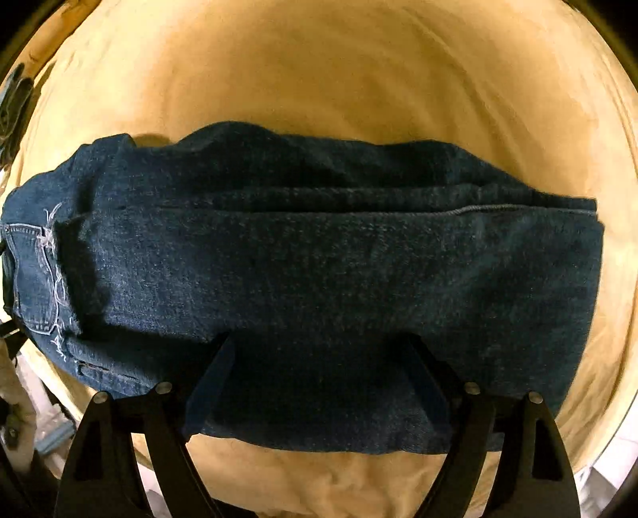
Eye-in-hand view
How far is it from the surface at (x=197, y=297) over to the surface at (x=496, y=331) (cm)? Tell me briefly.
Answer:
16.7 cm
Find the real distance, not the image one, between the surface at (x=362, y=384) and the surface at (x=229, y=182). (Unit: cm) Tell me briefly.
Answer:
approx 11.9 cm
In this picture, how far from the camera is the surface at (x=488, y=215) (cm)? Answer in a sentence.
Answer:
The depth is 10.6 cm.
The surface at (x=197, y=297) — depth (cm)? Tell me briefly.
Answer:
Around 10.5 cm.
Is distance camera to the surface at (x=229, y=182) smaller than 20 cm? Yes or no?
Answer:
Yes.
What's the camera depth reading for the surface at (x=264, y=144) (cm)? Tell me briefly.
Answer:
About 10.7 cm.
What's the range from the camera to the surface at (x=375, y=218) (cm)? Tell me briefly.
Answer:
10.1 cm from the camera.
